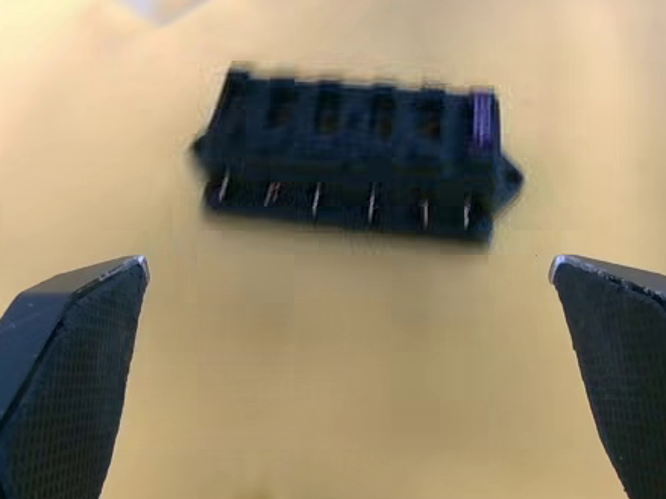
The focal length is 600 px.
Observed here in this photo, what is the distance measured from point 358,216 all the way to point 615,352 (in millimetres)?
107

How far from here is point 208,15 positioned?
0.26 m

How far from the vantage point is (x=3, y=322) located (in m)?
0.07

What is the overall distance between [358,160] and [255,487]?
0.09 metres

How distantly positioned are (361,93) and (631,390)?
0.422 ft

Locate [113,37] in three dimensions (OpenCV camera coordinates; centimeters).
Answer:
(-9.5, -9.1, 24.8)

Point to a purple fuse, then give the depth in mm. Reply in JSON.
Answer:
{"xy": [481, 120], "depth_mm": 178}

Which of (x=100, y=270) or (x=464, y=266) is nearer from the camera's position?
(x=100, y=270)

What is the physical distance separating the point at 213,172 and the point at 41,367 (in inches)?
5.01

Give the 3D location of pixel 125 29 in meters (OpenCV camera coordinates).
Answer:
(-0.090, -0.096, 0.251)

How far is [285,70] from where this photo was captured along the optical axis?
0.24m

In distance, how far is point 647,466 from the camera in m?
0.08

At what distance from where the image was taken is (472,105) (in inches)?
7.16

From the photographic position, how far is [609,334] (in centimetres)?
8.7

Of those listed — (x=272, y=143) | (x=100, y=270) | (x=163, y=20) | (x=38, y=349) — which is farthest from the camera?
(x=163, y=20)

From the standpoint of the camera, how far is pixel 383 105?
0.618 ft

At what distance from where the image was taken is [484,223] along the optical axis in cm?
18.4
